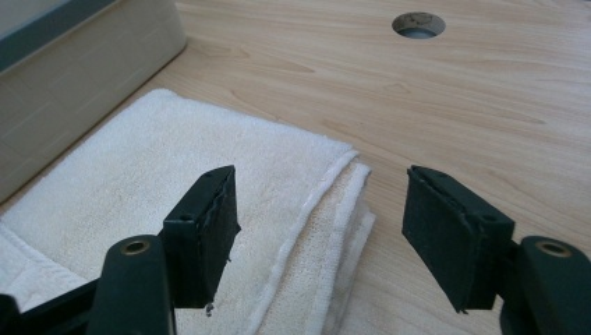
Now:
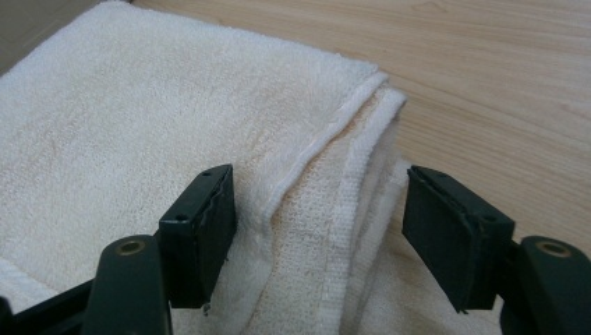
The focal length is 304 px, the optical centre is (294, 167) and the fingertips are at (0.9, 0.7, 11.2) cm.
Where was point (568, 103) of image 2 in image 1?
[494, 170]
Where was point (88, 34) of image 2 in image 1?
[145, 117]
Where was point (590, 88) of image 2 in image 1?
[510, 159]
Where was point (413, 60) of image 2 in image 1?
[384, 129]
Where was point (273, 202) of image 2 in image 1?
[286, 245]
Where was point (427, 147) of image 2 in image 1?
[391, 201]
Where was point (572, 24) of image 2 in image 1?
[500, 107]
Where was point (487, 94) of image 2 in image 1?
[437, 160]
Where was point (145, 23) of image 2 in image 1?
[187, 111]
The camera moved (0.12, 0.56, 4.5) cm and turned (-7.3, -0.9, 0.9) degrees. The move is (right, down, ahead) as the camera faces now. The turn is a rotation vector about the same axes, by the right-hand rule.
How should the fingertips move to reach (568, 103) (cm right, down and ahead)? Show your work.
Match in image 1: (494, 170)
Lens distortion: small
With the camera's turn undone = (494, 170) rotated by (7.3, 0.9, -0.9) degrees = (502, 128)
Parallax in x = 502 - 568 = -66 px
Pixels from centre = 502 - 294 = 208 px
Depth = (focal length * move right - pixels from centre * move ahead) / parallax = (304 * 0.12 - 208 * 4.5) / (-66) = (36.48 - 936) / (-66) = -899.52 / (-66) = 13.6 cm
Right of the camera = (x - centre x) * depth / focal length = (568 - 294) * 13.6 / 304 = 12.3 cm
Down from the camera = (y - centre y) * depth / focal length = (103 - 167) * 13.6 / 304 = -2.9 cm
Offset = (right, down, depth) - fingertips = (12.3, -2.9, 13.6) - (0.9, 0.7, 11.2) = (11.4, -3.6, 2.4) cm
Between the fingers? no
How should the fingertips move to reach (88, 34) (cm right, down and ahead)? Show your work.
Match in image 1: (145, 117)
Lens distortion: small
With the camera's turn undone = (145, 117) rotated by (7.3, 0.9, -0.9) degrees = (146, 79)
Parallax in x = 146 - 88 = 58 px
Pixels from centre = 146 - 294 = -148 px
Depth = (focal length * move right - pixels from centre * move ahead) / parallax = (304 * 0.12 - (-148) * 4.5) / 58 = (36.48 - (-666)) / 58 = 702.48 / 58 = 12.1 cm
Right of the camera = (x - centre x) * depth / focal length = (88 - 294) * 12.1 / 304 = -8.2 cm
Down from the camera = (y - centre y) * depth / focal length = (34 - 167) * 12.1 / 304 = -5.3 cm
Offset = (right, down, depth) - fingertips = (-8.2, -5.3, 12.1) - (0.9, 0.7, 11.2) = (-9.1, -6.0, 0.9) cm
Between the fingers? no
